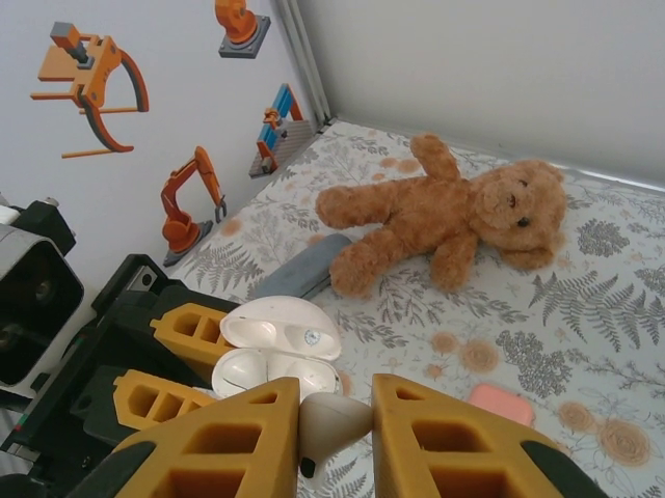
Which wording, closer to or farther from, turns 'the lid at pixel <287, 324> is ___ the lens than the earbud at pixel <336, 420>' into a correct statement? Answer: Farther from.
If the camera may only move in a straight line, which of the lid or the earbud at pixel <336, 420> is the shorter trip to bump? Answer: The earbud.
